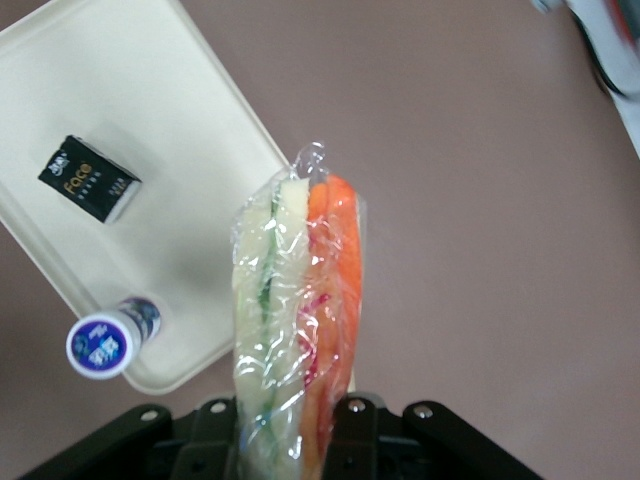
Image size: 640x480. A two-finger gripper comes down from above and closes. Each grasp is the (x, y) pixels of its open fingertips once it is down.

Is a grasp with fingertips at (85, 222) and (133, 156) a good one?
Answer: Yes

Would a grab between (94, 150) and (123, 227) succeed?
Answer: No

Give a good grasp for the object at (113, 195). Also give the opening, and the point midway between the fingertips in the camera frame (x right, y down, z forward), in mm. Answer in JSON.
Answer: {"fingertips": [[75, 210], [119, 151]], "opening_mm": 74, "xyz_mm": [-229, -60, 386]}

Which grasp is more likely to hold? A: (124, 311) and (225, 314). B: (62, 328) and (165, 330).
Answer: B

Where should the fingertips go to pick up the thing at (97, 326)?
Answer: [[87, 302], [140, 369]]

